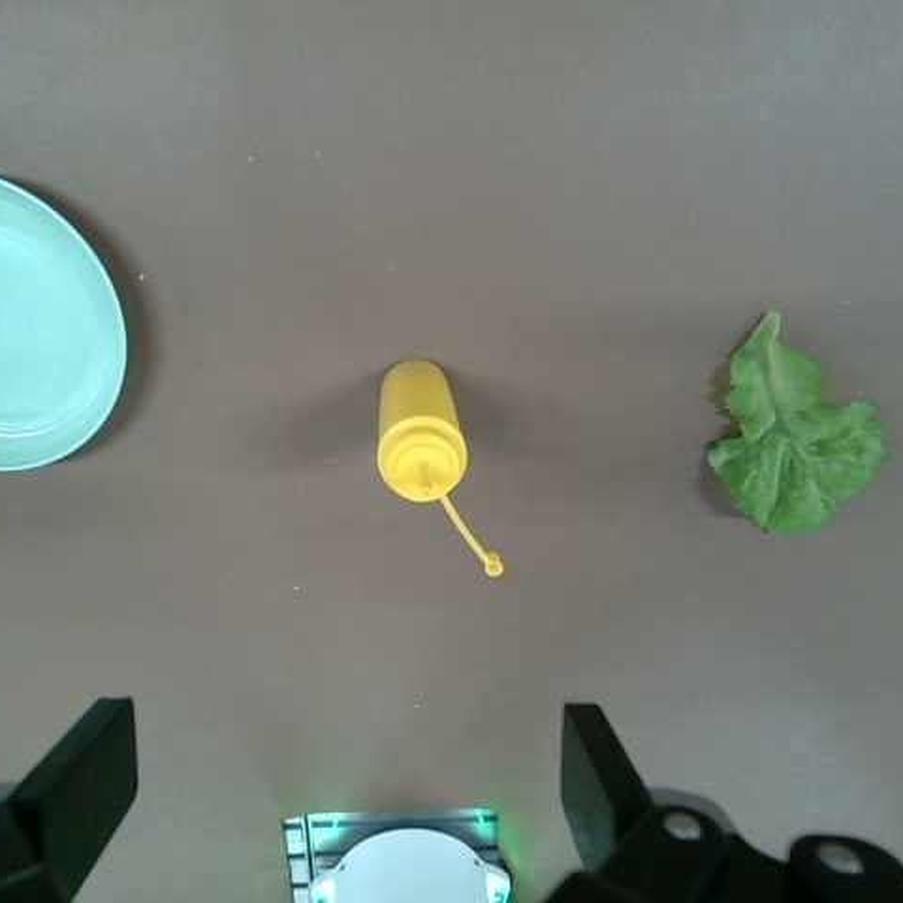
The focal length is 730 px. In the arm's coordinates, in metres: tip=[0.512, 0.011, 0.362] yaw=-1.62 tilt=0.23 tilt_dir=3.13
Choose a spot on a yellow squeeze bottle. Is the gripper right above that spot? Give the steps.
Yellow squeeze bottle: at (422, 443)
Going straight down, the gripper lands at: (376, 362)
Offset right in the image ≈ 0.026 m
Offset up in the image ≈ -0.010 m
Image right, in the arm's axes = (cos(yaw), sin(yaw)) = (cos(-1.62), sin(-1.62)) = (-0.049, -0.999)
Image up, in the arm's axes = (-sin(yaw), cos(yaw)) = (0.999, -0.049)
Move = offset right · image right + offset up · image up = 0.026 · (-0.049, -0.999) + (-0.010) · (0.999, -0.049) = (-0.011, -0.025) m
New position = tip + move = (0.512, 0.011) + (-0.011, -0.025) = (0.501, -0.014) m
Distance to move = √((-0.011)² + (-0.025)²) = 0.027 m
Lined up (within 0.02 m)? 0.027 ≥ 0.02, so no
